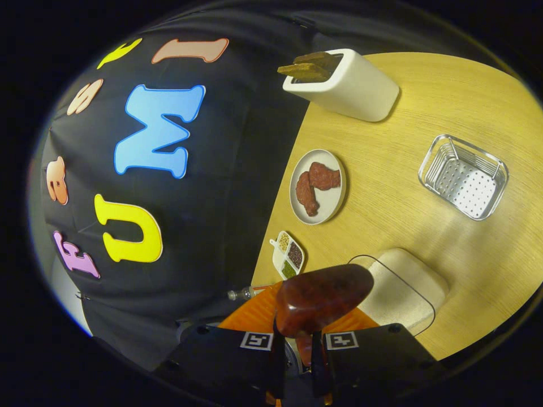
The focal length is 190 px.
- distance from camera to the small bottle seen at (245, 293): 58 centimetres
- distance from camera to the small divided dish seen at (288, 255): 56 centimetres
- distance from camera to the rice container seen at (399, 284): 19 centimetres
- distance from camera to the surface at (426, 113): 20 centimetres
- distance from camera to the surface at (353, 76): 19 centimetres
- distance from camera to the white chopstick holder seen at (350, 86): 20 centimetres
